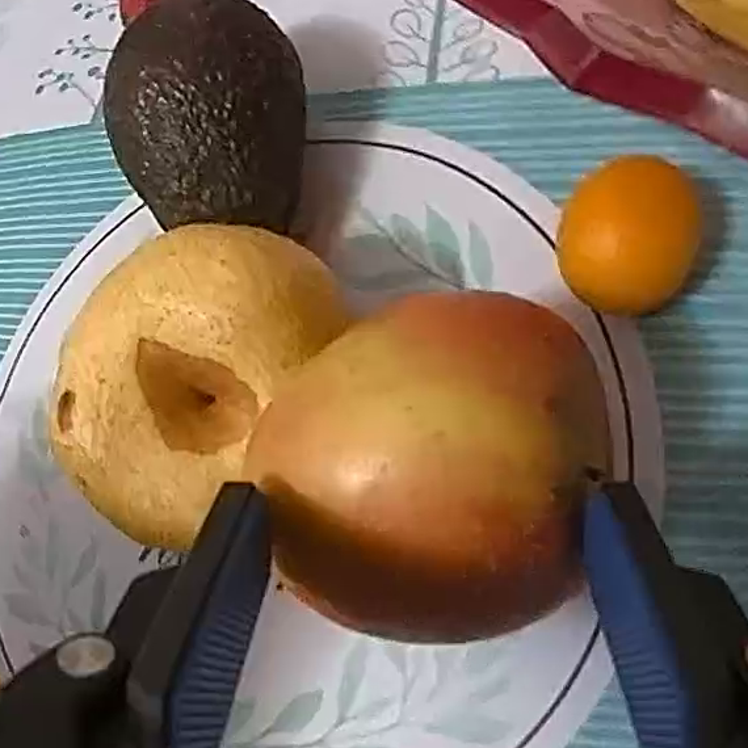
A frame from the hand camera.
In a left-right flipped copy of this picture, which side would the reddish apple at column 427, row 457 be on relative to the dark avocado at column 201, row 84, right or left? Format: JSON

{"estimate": "left"}

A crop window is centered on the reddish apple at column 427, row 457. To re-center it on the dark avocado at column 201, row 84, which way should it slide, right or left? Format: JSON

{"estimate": "left"}

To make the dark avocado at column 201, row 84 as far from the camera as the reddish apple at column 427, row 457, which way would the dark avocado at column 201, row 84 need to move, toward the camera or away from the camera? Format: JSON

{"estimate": "toward the camera"}

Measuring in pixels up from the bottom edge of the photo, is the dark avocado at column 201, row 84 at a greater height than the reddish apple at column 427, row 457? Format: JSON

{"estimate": "yes"}

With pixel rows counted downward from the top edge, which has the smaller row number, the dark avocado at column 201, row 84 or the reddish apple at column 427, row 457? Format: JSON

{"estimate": "the dark avocado"}

